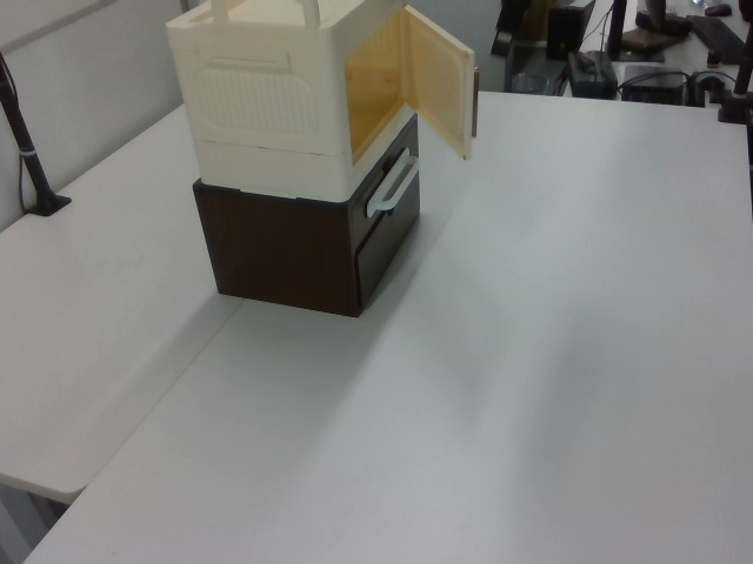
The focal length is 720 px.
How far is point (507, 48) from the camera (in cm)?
90.2
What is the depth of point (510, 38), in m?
0.89
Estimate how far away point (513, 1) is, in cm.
84.4
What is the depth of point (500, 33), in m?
0.88
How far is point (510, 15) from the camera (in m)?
0.97
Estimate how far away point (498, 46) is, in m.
0.90
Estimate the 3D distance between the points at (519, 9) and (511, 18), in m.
0.13
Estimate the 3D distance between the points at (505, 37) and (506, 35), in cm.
0.6
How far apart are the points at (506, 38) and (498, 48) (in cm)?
1.9
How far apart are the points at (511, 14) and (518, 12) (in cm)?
13.0
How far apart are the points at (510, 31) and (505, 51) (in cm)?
4.6
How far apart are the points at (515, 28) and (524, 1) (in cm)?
3.2
